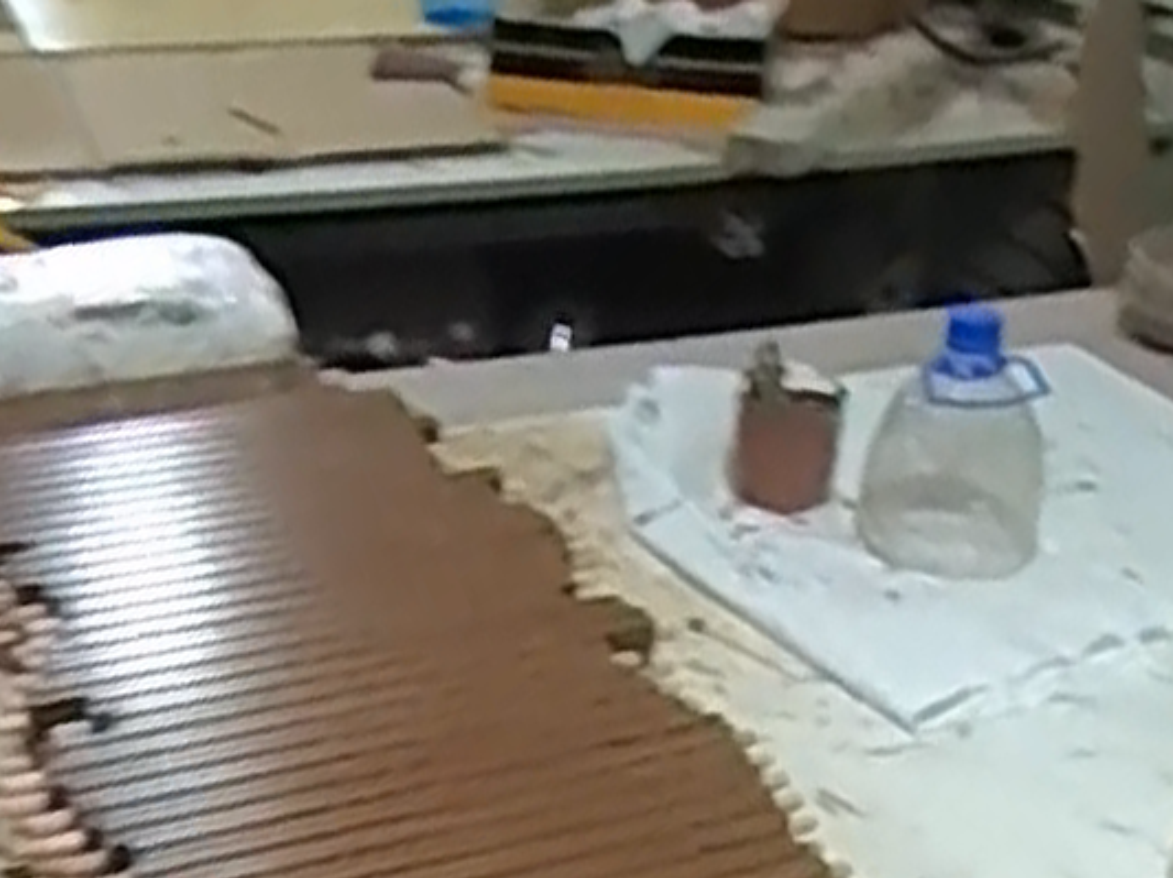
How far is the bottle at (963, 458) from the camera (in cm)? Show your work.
Endpoints: (953, 307), (953, 579)
Real span ≈ 14.7 cm
Apparent span = 579 - 307 = 272 px
Focal length ≈ 1760 px
Distance from the camera = focal length * real span / apparent span = 1760 * 14.7 / 272 = 95.1 cm
